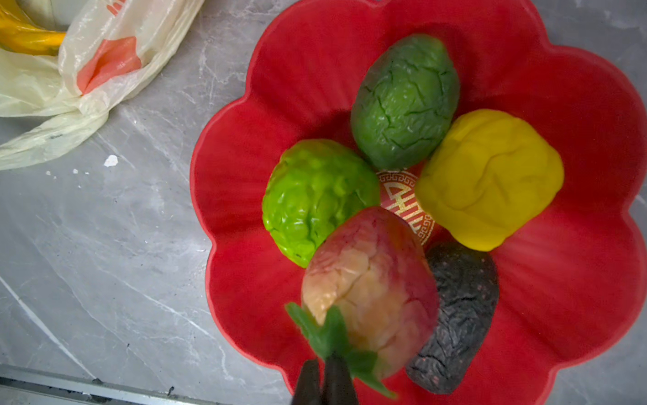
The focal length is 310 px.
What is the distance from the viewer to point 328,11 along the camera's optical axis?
0.546 ft

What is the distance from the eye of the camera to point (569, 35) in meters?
0.193

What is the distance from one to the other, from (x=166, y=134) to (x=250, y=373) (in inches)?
7.69

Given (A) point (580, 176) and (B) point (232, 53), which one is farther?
(B) point (232, 53)

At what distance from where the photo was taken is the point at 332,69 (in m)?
0.194

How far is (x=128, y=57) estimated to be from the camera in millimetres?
194

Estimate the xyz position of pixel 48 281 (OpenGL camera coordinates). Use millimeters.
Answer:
(-250, -67, -278)

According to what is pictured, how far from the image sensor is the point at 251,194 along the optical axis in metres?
0.212

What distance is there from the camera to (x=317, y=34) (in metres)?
0.176

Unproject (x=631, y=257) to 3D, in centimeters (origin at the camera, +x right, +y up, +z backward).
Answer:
(15.7, -2.6, -15.9)

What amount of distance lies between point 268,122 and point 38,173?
0.742 feet

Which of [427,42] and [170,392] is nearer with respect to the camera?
[427,42]

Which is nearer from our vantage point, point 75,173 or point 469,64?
point 469,64

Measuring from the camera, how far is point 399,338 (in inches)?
4.05

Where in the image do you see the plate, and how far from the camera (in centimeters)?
(313, 43), 17.9 centimeters

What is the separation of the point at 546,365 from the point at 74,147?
35.5 cm

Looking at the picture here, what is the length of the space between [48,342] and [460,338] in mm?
357

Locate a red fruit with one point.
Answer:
[375, 285]

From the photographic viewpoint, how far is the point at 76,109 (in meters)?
0.210
